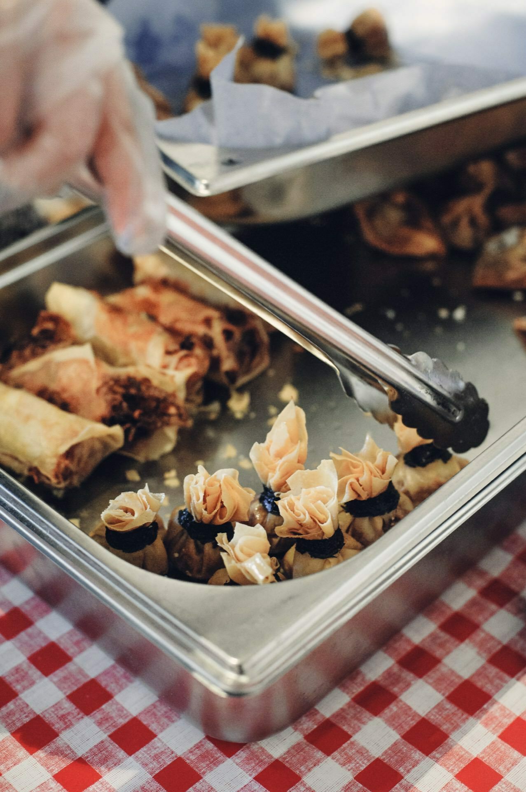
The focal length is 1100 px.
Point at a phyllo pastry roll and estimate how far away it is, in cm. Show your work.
Pixel: (128, 335)
Edge pixels: (46, 295), (204, 373)
Apparent size = √((204 - 46)² + (373 - 295)²) = 176 px
True size ≈ 9.7 cm
Distance from the camera = focal length × true size / apparent size = 1100 × 9.7 / 176 = 60.6 cm
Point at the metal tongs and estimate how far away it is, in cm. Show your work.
Pixel: (335, 338)
Edge pixels: (169, 224), (482, 440)
Apparent size = √((482 - 169)² + (440 - 224)²) = 380 px
True size ≈ 15.8 cm
Distance from the camera = focal length × true size / apparent size = 1100 × 15.8 / 380 = 45.7 cm
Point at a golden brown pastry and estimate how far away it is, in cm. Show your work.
Pixel: (204, 325)
Edge pixels: (129, 288), (267, 364)
Apparent size = √((267 - 129)² + (364 - 288)²) = 158 px
True size ≈ 8.7 cm
Distance from the camera = focal length × true size / apparent size = 1100 × 8.7 / 158 = 60.6 cm
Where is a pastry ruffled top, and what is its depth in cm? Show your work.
Pixel: (281, 449)
Edge pixels: (268, 487), (297, 407)
Apparent size = √((297 - 268)² + (487 - 407)²) = 85 px
True size ≈ 3.9 cm
Distance from the camera = focal length × true size / apparent size = 1100 × 3.9 / 85 = 50.5 cm
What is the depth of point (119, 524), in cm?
48.2
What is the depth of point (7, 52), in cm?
35.7
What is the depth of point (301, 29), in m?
0.855
